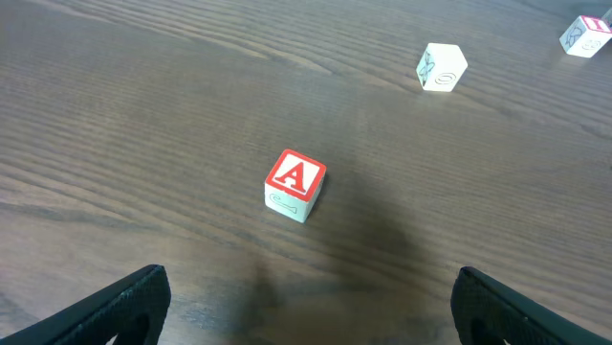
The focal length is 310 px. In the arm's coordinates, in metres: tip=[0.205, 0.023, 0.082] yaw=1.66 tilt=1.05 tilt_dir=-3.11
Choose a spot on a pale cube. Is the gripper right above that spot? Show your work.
Pale cube: at (587, 34)
Where the gripper would land: (287, 326)
Error right in the image ~ 0.308 m
Error up in the image ~ 0.288 m
Image right, in the arm's axes = (cos(yaw), sin(yaw)) = (cos(1.66), sin(1.66)) = (-0.089, 0.996)
Image up, in the arm's axes = (-sin(yaw), cos(yaw)) = (-0.996, -0.089)
Move = error right * image right + error up * image up = 0.308 * (-0.089, 0.996) + 0.288 * (-0.996, -0.089) = (-0.314, 0.281) m
Target = tip + move = (0.205, 0.023) + (-0.314, 0.281) = (-0.109, 0.304) m
Distance to move = sqrt((-0.314)**2 + 0.281**2) = 0.421 m
Lined up (within 0.02 m)? 0.421 >= 0.02, so no
